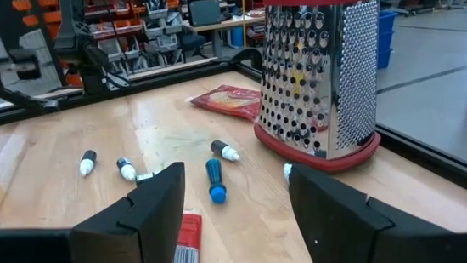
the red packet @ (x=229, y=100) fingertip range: 0.44 m
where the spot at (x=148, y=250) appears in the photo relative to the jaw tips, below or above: below
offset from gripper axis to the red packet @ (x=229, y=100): right 0.03 m / down 0.09 m
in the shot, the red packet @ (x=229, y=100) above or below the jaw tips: above
